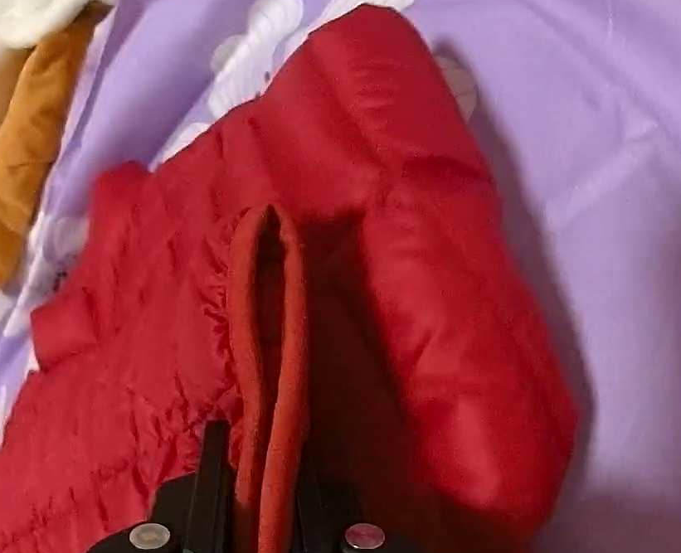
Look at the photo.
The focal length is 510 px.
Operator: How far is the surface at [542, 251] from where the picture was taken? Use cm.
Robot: Estimated at 13.3 cm.
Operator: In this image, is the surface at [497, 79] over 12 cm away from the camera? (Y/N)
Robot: Y
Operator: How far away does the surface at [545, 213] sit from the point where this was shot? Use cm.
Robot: Around 13.6 cm.
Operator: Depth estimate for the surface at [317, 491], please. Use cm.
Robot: 8.6 cm from the camera.
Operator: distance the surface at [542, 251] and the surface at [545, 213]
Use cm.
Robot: It comes to 1.1 cm.
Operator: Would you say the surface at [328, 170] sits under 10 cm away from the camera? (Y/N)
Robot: N
